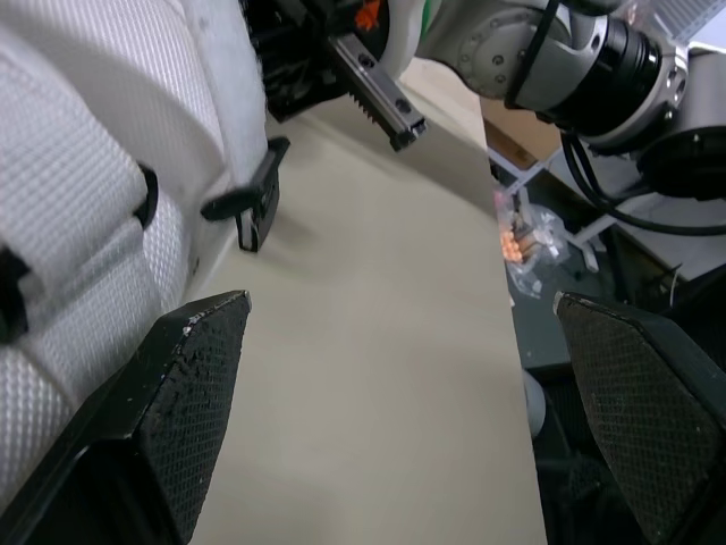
the spot at pixel x=304, y=60 distance from lens - 15.8 centimeters
the spot at pixel x=163, y=489 depth (from camera) - 6.1 centimeters
lens-to-spot at pixel x=700, y=392 distance - 6.0 centimeters
nearer the camera, the spot at pixel x=475, y=184 or the spot at pixel x=364, y=501 - the spot at pixel x=364, y=501
the spot at pixel x=59, y=141 → the spot at pixel x=304, y=60 length - 11.5 centimeters
more distant: the spot at pixel x=474, y=215 or the spot at pixel x=59, y=141 - the spot at pixel x=474, y=215
